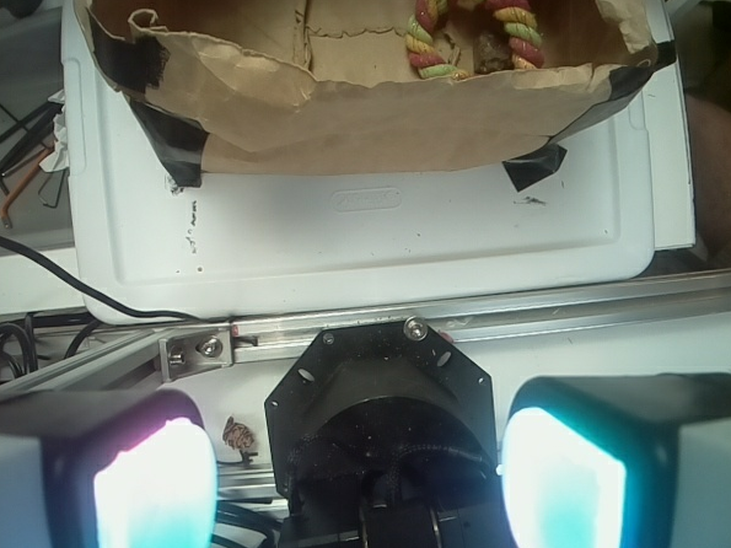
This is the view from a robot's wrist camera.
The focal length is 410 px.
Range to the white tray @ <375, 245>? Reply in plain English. That's 29.7 cm.
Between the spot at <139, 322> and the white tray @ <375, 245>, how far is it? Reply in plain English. I'd say 18.9 cm.
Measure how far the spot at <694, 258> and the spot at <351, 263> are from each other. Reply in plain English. Just about 26.5 cm.
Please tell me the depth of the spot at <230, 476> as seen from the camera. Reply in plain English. The spot at <230, 476> sits about 32.1 cm away.
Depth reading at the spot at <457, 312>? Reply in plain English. The camera is 29.9 cm from the spot at <457, 312>.
